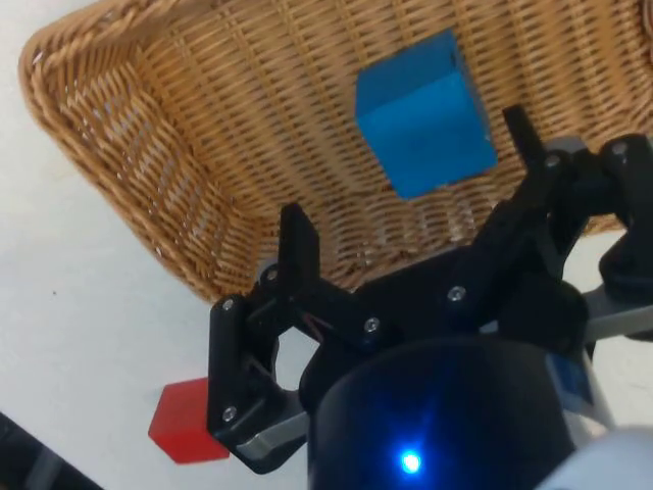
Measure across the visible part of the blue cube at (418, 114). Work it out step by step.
Physical size ≈ 6.7 cm
Opposite edges: (395, 55), (447, 184)
Size in pixels = √((447 − 395)² + (184 − 55)²) = 139 px
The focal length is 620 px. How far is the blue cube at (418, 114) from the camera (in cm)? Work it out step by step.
Distance = focal length × physical size ÷ size in pixels = 620 × 6.7 ÷ 139 = 29.9 cm
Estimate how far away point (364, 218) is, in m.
0.357
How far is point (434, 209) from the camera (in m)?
0.341
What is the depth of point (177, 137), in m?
0.348
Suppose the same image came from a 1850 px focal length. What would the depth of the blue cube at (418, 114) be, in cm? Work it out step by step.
Distance = focal length × physical size ÷ size in pixels = 1850 × 6.7 ÷ 139 = 89.2 cm
